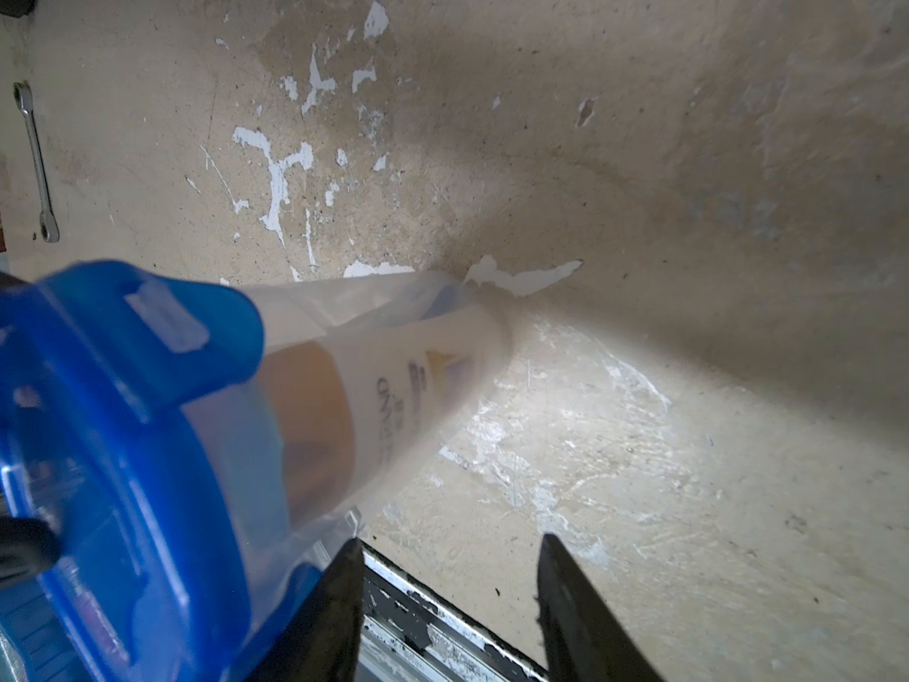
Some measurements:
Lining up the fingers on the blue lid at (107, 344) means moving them 5 centimeters to the left and 6 centimeters up.
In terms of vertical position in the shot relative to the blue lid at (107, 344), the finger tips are further down.
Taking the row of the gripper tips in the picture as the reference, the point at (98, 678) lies below it.
